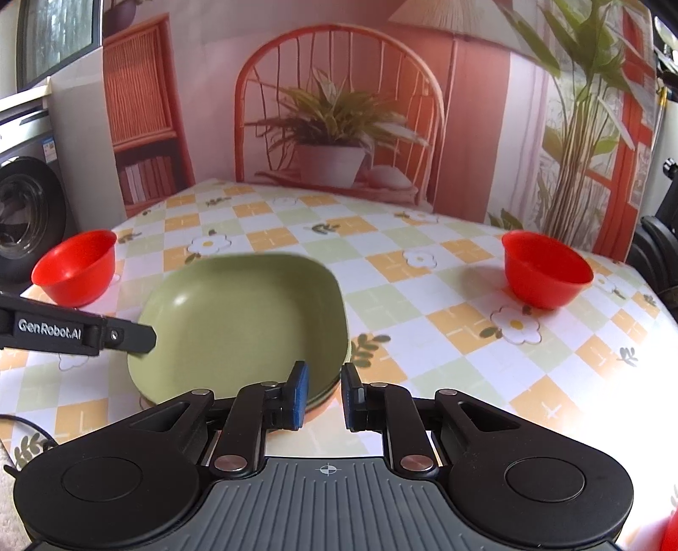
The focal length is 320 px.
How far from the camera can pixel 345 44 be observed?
43.1 centimetres

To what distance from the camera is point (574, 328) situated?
0.261m

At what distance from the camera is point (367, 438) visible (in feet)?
0.613

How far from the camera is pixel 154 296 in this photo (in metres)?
0.201

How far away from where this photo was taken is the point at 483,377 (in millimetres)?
222

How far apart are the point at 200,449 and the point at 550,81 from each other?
705 mm

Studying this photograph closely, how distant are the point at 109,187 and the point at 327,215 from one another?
3.487 feet

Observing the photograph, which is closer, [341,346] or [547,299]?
[341,346]

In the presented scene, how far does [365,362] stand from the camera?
0.239 m

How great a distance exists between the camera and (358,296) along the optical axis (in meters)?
0.305

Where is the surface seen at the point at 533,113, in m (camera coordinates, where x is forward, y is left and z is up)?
(0.428, -0.395, 0.345)

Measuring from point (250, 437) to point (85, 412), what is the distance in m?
0.215

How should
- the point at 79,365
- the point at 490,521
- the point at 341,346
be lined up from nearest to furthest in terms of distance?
the point at 490,521 < the point at 341,346 < the point at 79,365

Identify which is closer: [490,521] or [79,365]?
[490,521]

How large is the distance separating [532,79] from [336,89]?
0.381 m

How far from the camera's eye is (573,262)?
0.289 m

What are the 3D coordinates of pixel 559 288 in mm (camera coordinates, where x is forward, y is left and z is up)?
(246, -229, 7)

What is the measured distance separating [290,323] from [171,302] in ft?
0.294

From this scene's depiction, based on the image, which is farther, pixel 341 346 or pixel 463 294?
pixel 463 294

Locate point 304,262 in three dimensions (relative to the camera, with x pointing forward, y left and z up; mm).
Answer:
(225, 14, 23)

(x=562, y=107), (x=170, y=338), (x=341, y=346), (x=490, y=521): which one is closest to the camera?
(x=490, y=521)

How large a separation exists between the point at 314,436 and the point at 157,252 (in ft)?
1.033

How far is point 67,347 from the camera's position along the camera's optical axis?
102 millimetres
